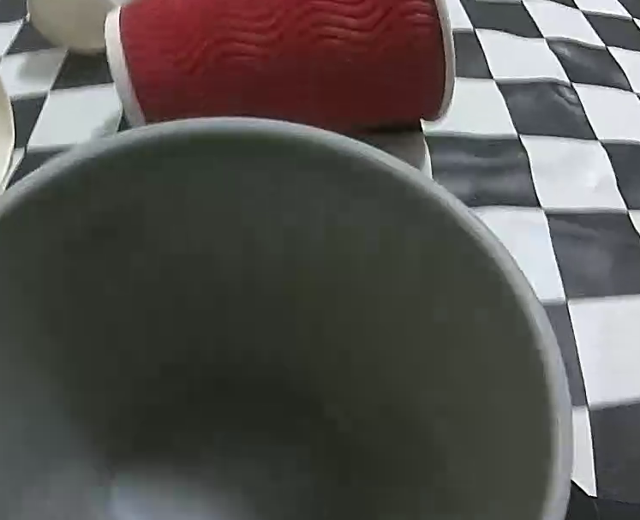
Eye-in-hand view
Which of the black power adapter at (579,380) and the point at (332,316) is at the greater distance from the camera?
Not in this picture.
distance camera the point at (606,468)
0.132 metres.
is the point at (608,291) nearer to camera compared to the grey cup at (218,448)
No.
